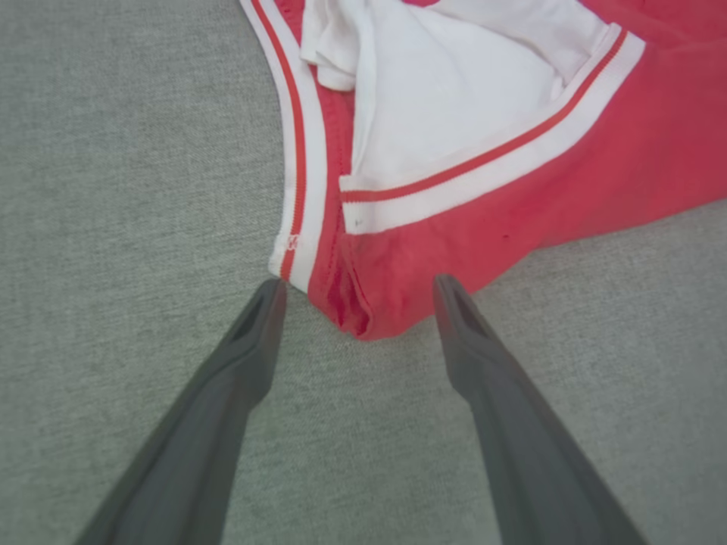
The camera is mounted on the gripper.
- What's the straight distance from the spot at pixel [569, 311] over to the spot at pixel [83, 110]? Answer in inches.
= 8.2
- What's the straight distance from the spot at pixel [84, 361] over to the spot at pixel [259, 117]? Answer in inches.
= 4.3
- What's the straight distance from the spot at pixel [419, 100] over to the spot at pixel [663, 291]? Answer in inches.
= 5.1
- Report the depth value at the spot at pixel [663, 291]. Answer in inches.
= 5.8
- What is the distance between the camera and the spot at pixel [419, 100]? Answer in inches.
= 5.5
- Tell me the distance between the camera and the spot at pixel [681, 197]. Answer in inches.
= 6.1
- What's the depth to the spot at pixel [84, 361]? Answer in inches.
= 5.0
